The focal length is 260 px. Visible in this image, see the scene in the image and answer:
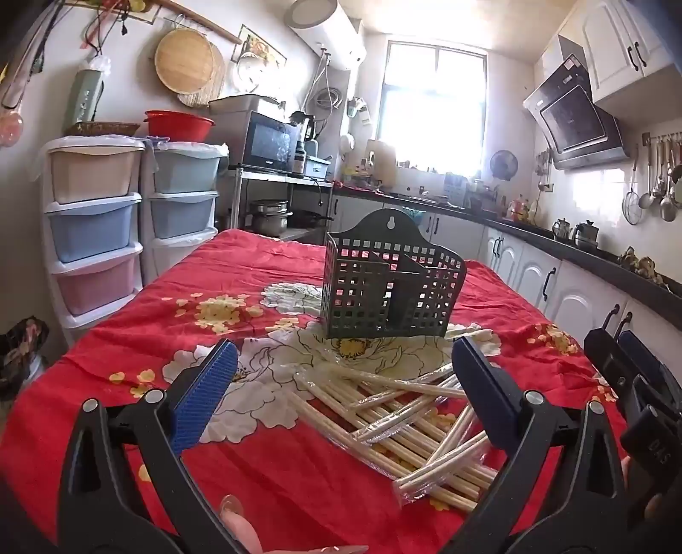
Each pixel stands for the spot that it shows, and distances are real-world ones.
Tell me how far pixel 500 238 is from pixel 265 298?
4.995 ft

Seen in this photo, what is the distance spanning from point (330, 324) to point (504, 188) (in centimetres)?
249.6

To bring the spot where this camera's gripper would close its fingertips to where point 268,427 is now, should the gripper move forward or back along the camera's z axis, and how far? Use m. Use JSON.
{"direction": "forward", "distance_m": 0.040}

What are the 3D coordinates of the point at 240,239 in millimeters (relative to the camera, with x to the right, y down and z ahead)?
(-260, -85, 646)

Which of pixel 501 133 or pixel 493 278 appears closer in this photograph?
pixel 493 278

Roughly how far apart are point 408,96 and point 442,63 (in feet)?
2.055

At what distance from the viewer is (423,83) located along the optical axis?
2152 mm

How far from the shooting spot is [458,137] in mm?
2185

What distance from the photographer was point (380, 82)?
7.186ft

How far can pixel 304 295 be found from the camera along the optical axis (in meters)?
0.398

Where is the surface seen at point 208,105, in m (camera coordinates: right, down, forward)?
(-0.661, -0.833, 1.006)

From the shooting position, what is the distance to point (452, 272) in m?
0.310

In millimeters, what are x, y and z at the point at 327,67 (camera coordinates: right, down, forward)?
(-112, -1737, 1747)

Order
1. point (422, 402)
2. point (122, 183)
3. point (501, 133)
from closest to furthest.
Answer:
point (422, 402), point (122, 183), point (501, 133)

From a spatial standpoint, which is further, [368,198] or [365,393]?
[368,198]

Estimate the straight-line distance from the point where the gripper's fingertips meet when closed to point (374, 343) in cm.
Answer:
17.9

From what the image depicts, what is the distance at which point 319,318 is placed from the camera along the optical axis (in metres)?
0.358

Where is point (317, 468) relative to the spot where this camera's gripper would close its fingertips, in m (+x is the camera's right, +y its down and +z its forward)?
(-0.015, 0.099, 0.011)

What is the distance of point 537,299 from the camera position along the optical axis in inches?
31.74

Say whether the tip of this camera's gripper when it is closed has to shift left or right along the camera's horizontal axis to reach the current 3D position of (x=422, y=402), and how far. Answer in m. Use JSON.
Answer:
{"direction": "right", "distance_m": 0.076}

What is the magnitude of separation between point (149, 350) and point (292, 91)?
83.38 inches

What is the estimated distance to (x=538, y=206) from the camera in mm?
1686

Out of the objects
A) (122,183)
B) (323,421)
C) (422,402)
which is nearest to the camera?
(323,421)

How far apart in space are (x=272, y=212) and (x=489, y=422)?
4.605 feet

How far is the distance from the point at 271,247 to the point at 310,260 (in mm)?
123

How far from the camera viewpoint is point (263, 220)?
137.1 cm
